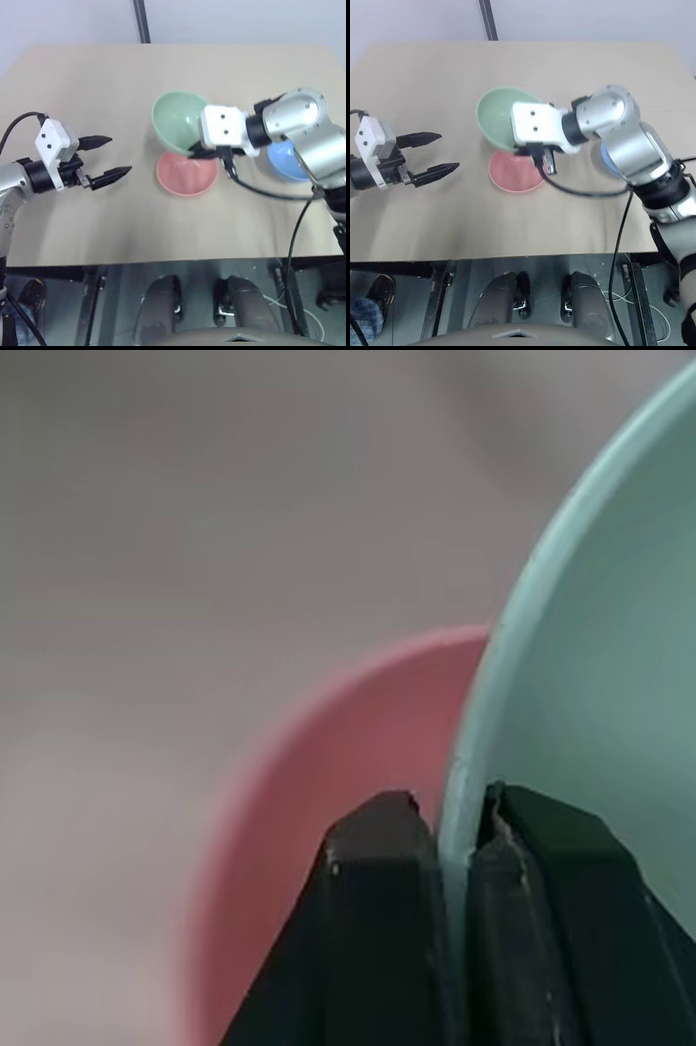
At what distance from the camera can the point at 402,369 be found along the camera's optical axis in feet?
0.881

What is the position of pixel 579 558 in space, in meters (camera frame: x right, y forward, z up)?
(0.020, 0.093, 0.012)

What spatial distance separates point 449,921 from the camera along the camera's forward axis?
8.1cm

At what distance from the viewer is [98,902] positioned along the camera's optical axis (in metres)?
0.201

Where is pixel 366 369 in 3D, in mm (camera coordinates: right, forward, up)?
(4, 265, 82)

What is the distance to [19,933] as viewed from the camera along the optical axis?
195 millimetres

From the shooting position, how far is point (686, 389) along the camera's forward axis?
0.264 feet

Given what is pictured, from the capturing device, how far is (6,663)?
212mm

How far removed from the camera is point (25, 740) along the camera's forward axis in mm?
208

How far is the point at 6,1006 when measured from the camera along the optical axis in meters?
0.190

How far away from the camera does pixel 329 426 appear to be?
256 millimetres
